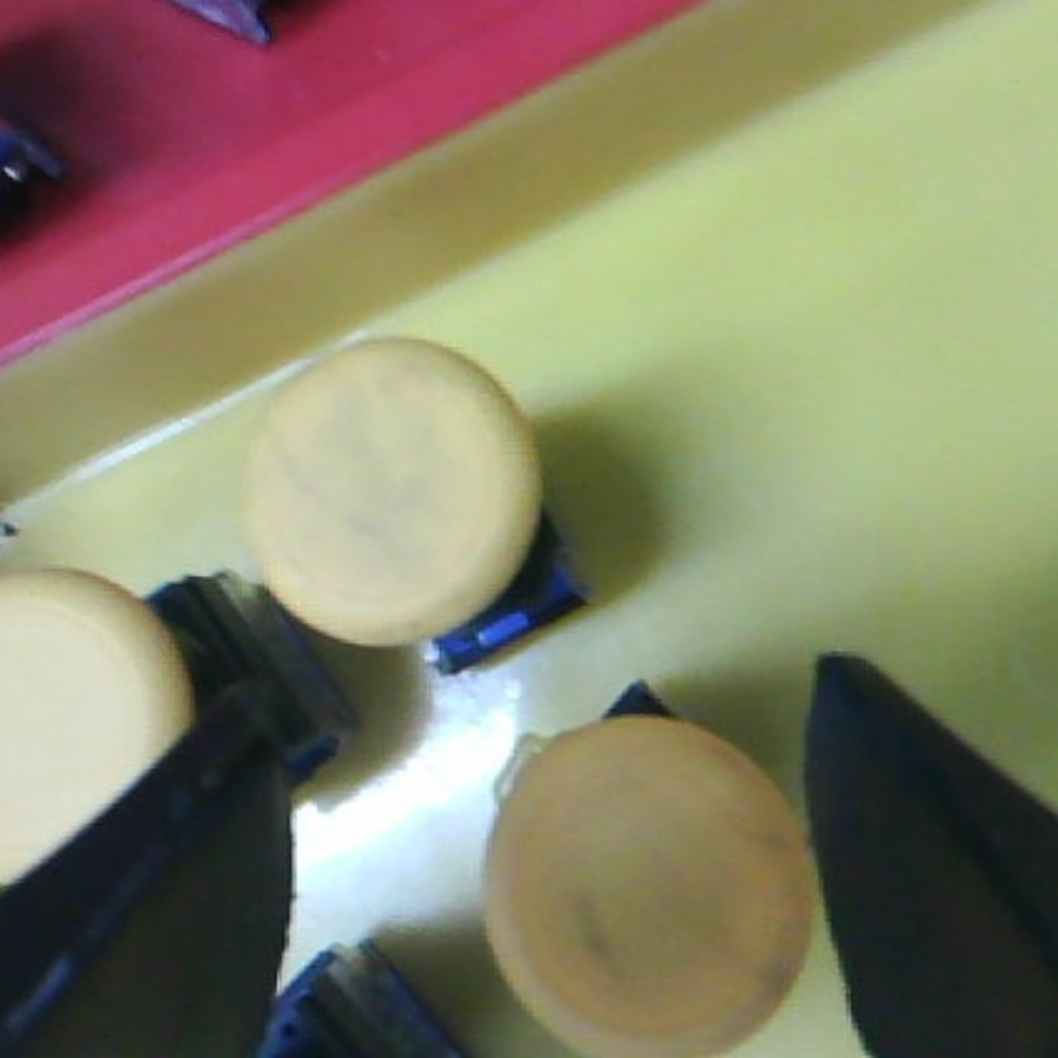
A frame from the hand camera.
(1) To get the yellow button near (395, 507) sliding away from the yellow-capped btn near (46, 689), which side of it do I hit, left or right, camera view?
Solution: left
(2) Hit the yellow-capped btn from its right side, as seen in the image: would it move toward the picture's middle?
Solution: no
